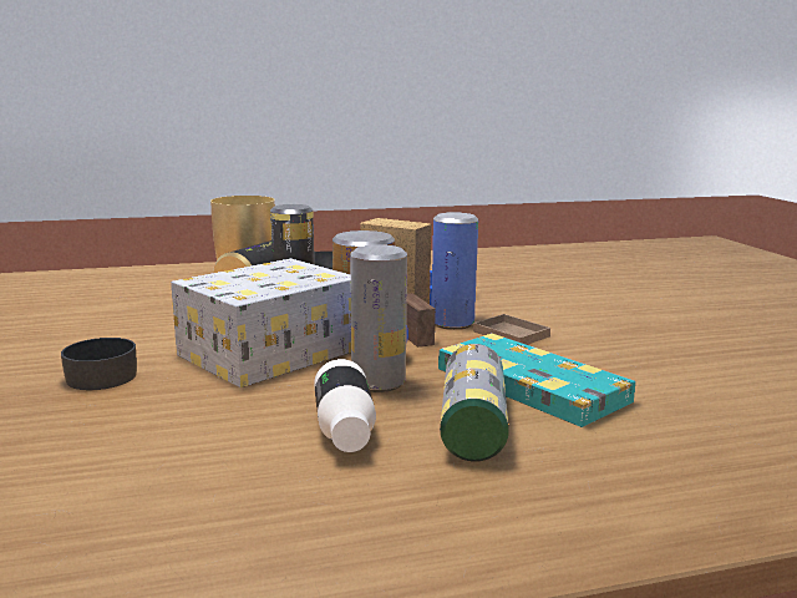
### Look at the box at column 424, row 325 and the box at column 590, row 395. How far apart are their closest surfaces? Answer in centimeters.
approx. 6 cm

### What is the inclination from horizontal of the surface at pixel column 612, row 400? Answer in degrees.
approx. 89°

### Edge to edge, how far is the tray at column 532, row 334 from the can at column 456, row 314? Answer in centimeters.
approx. 1 cm

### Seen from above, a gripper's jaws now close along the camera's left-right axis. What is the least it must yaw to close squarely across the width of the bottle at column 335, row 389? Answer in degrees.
approx. 9°

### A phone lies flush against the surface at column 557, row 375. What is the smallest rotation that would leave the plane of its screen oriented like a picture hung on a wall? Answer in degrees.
approx. 90°

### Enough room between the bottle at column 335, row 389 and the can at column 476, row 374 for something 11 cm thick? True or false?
false

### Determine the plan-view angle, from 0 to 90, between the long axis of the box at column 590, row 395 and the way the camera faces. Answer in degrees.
approx. 41°

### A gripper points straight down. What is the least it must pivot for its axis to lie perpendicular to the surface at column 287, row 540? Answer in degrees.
approx. 0°

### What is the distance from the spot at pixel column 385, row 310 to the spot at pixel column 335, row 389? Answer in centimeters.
approx. 11 cm

